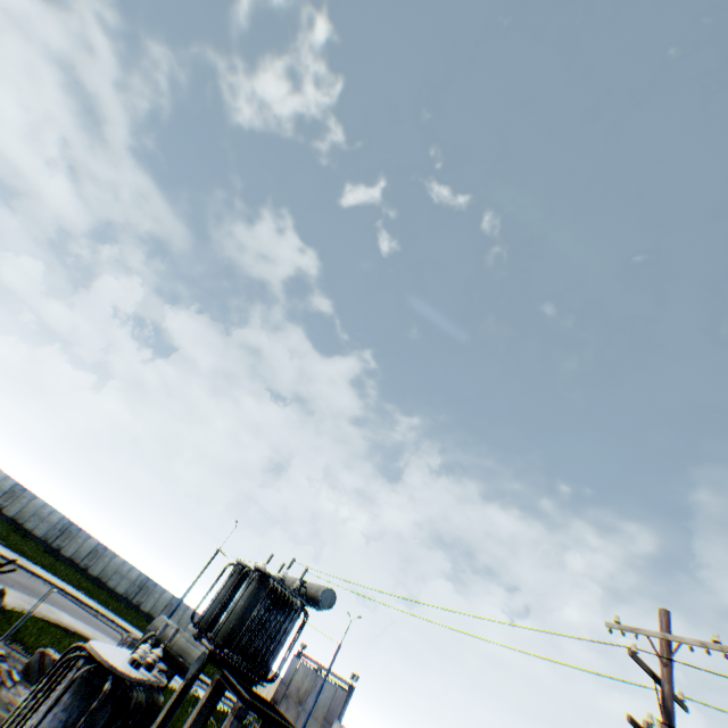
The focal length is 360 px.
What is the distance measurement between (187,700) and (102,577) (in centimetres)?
2910

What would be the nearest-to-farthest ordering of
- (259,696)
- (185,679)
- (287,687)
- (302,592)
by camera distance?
1. (185,679)
2. (259,696)
3. (302,592)
4. (287,687)

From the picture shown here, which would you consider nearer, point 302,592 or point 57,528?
point 302,592

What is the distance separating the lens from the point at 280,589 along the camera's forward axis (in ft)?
45.5

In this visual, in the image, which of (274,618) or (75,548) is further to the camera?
(75,548)

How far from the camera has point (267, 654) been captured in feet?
43.9

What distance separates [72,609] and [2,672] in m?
18.4

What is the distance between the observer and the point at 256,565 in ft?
47.4

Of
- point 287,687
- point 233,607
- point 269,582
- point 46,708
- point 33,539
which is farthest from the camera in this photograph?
point 33,539

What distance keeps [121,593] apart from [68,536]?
29.3 ft

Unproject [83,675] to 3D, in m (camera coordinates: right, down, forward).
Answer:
(-5.98, 6.64, 7.77)

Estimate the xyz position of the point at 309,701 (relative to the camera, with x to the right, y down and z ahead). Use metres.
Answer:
(-5.00, 31.21, 33.69)

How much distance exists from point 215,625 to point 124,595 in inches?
1543

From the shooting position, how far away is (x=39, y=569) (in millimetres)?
29734

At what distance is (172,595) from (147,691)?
152 feet

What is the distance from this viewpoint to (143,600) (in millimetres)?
43469

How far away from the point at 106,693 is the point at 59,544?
46195mm

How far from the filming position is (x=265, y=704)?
1172cm

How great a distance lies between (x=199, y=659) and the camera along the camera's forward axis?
1034cm

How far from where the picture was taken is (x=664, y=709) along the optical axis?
285 inches

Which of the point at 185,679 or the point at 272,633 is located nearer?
the point at 185,679

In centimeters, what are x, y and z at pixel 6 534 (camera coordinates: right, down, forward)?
(-3143, 1494, 3198)

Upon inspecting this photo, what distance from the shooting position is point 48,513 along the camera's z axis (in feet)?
135
